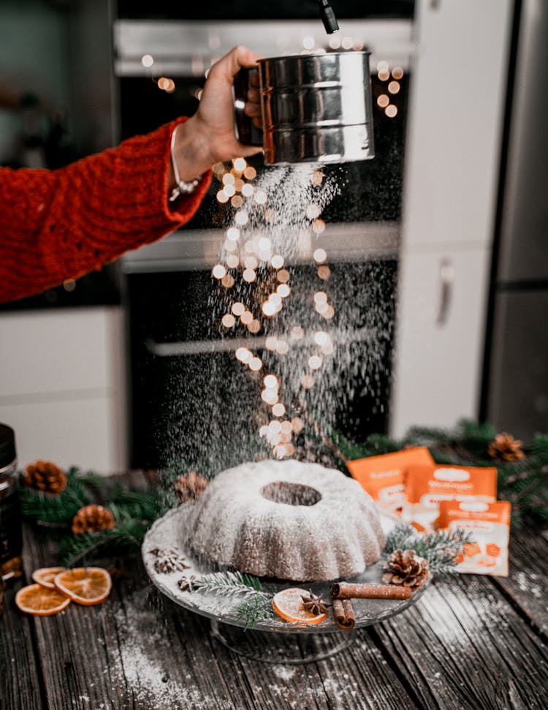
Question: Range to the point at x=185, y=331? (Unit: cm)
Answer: Maybe 126 centimeters.

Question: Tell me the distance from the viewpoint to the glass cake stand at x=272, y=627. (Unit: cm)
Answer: The glass cake stand at x=272, y=627 sits about 110 centimeters away.

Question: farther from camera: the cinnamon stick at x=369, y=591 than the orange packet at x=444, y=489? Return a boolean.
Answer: false

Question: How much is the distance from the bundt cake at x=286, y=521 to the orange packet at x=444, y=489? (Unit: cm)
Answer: Approximately 25 centimeters.

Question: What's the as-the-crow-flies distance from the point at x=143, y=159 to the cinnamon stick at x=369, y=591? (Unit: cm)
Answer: Close to 58 centimeters.

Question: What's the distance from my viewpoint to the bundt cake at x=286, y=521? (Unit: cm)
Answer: About 117 centimeters from the camera.

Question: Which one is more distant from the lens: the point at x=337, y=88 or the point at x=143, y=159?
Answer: The point at x=143, y=159, it's more distant.

